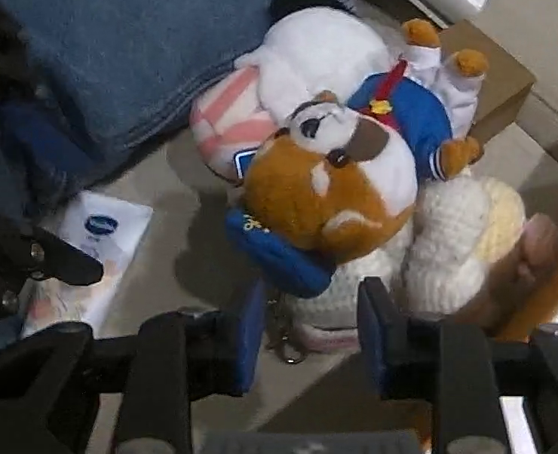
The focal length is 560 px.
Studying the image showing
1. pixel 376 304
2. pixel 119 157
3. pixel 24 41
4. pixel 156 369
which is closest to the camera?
pixel 156 369

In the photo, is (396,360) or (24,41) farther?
(24,41)

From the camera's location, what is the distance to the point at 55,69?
259mm

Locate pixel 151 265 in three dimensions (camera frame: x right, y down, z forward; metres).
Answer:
(-0.070, 0.022, 0.304)

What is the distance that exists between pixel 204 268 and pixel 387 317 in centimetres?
20.1

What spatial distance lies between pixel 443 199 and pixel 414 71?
2.38 inches

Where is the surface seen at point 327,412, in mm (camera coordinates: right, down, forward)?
(23, 91, 264)

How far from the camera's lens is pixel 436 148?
0.734ft

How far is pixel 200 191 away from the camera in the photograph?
0.320 metres

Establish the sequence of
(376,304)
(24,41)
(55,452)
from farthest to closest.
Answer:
(24,41) → (376,304) → (55,452)

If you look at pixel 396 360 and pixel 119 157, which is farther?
pixel 119 157

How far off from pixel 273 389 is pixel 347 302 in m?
0.075

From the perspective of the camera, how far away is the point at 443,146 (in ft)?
0.729

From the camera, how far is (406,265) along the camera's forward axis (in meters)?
0.224

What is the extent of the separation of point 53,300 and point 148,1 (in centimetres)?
17.5

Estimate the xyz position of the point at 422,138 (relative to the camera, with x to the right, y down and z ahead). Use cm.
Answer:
(5.9, -3.6, 22.5)

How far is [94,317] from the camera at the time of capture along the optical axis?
29.5 centimetres

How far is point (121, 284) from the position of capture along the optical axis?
0.302 metres

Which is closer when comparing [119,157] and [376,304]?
[376,304]

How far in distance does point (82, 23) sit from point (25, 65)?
0.081 metres

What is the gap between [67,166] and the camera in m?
0.279

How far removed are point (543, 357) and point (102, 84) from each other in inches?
9.80

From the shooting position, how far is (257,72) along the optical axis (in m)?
0.266
